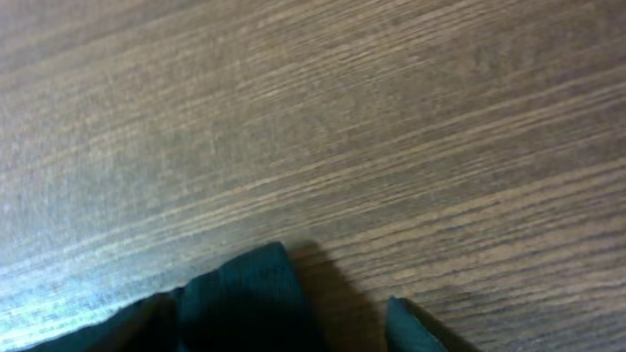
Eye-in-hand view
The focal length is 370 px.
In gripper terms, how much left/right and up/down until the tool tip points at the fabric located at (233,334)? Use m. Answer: left 0.015, down 0.018
